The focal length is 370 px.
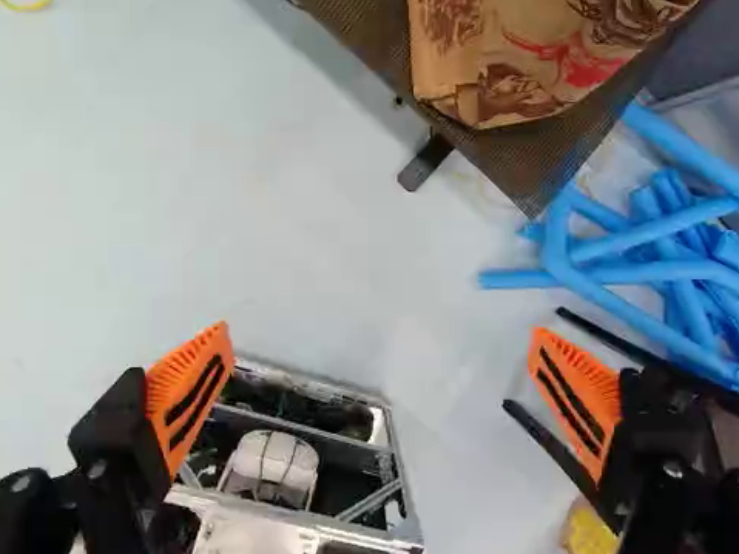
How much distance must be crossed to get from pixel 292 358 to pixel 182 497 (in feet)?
1.967

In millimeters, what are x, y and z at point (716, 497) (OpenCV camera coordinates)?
(97, 62, 100)

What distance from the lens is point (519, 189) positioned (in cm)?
47.2

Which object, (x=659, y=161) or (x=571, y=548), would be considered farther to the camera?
(x=571, y=548)

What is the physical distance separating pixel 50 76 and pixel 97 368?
2.745 ft

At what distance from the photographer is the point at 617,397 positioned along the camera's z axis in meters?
0.126

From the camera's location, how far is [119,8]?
0.959m

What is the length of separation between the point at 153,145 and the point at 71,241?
0.365m

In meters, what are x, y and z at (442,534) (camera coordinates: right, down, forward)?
(0.255, 0.897, 1.317)

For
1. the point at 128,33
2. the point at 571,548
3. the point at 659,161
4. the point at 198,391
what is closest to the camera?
the point at 198,391

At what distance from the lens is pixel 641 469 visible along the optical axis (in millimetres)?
108

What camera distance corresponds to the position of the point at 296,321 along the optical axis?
3.775 ft

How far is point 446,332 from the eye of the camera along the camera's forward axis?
3.878ft

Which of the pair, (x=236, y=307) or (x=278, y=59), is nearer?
(x=278, y=59)

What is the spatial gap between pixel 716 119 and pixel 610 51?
1.065m

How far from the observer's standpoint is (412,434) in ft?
4.072

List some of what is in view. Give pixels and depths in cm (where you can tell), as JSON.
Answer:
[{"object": "blue tubes", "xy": [684, 275], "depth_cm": 99.4}, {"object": "bag", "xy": [491, 25]}]

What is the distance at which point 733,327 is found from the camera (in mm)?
1112
